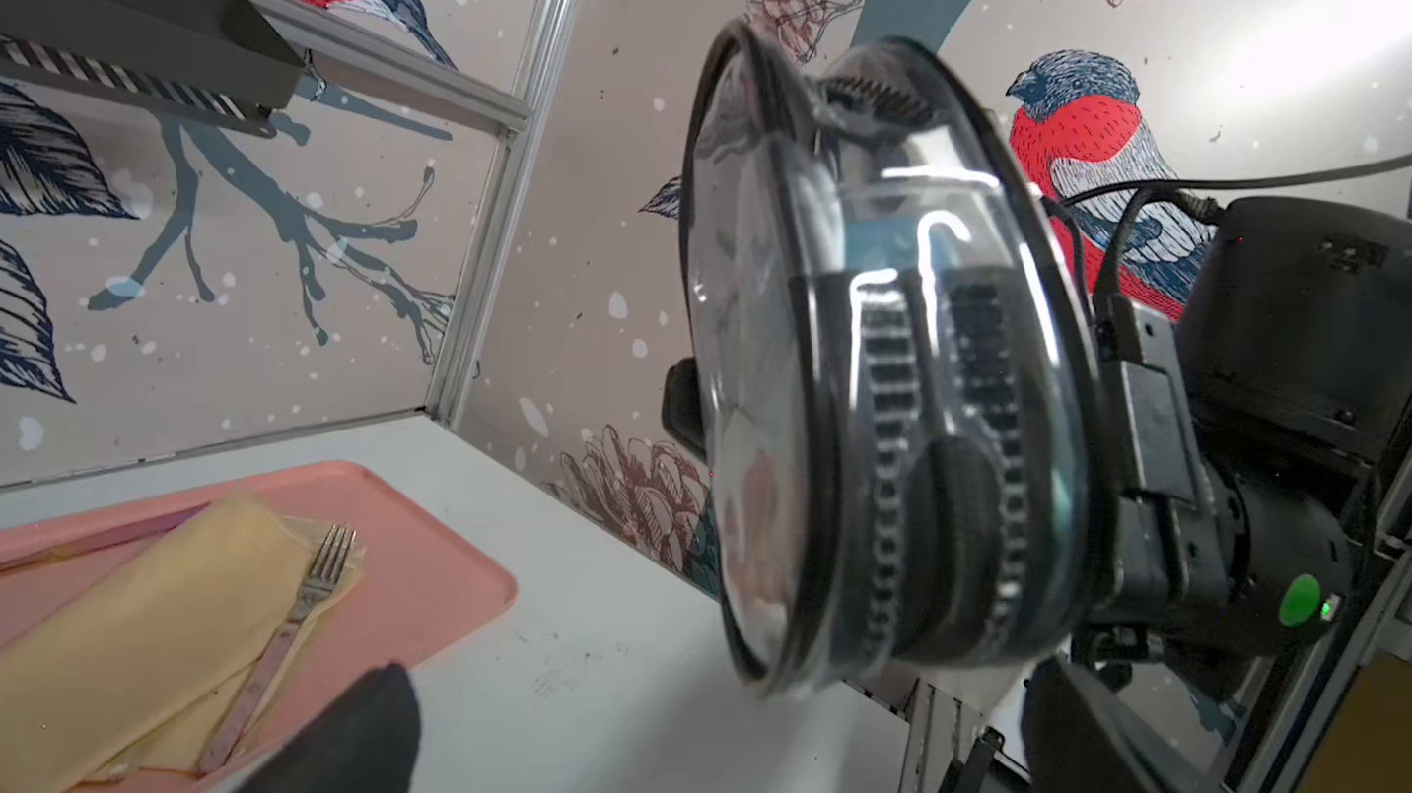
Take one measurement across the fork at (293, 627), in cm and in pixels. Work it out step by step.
True size ≈ 20.9 cm
Edges: (213, 770), (349, 529)
Size in pixels = √((349 − 213)² + (770 − 529)²) = 277 px
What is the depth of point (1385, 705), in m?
0.59
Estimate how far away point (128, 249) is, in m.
0.59
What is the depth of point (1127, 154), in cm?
65.7
